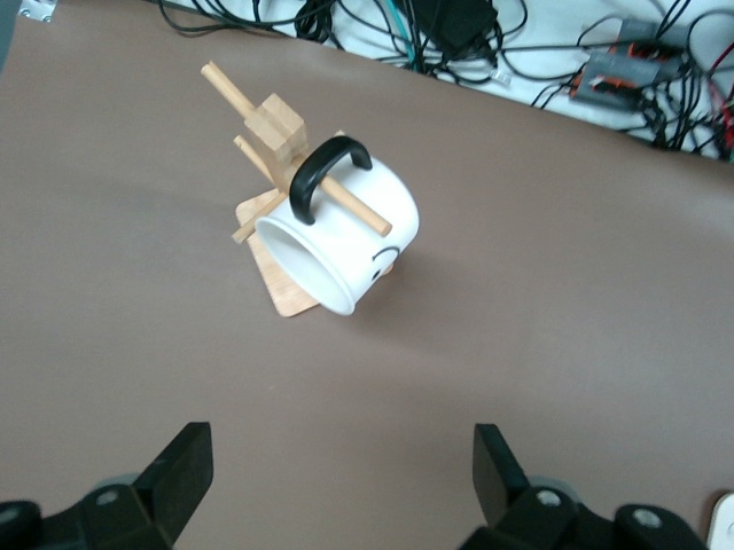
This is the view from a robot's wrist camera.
Operator: how far left or right do the fingers have to go to be in line with the peg-hung cup at (338, 237)
I need it in millimeters.
Robot: left by 10 mm
Operator: Would the peg-hung cup at (338, 237) remain out ahead of the end effector after it moves 69 mm forward? (yes/no)
Robot: yes
Operator: Based on the hand-eye camera, up or down to aim at the peg-hung cup at (338, 237)?
Robot: up
